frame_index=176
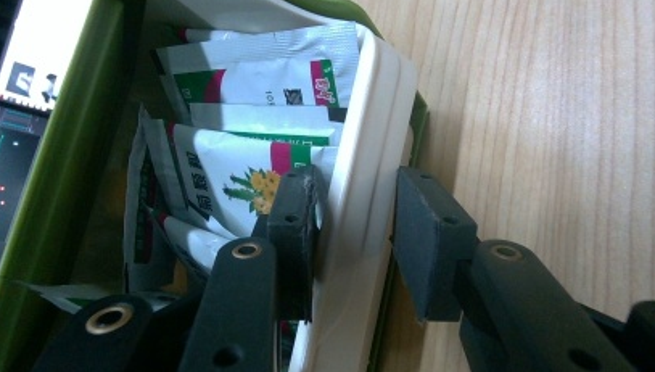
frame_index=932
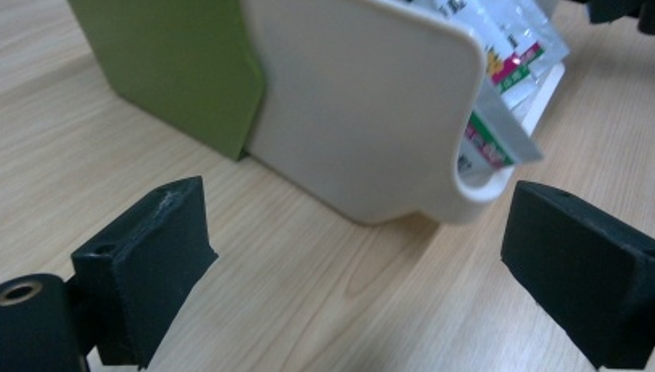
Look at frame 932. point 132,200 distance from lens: 18.8 centimetres.
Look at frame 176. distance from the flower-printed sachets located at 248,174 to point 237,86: 3.9 centimetres.
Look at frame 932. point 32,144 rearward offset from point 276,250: 3.9 centimetres.
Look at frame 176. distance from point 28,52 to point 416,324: 163.6 centimetres.
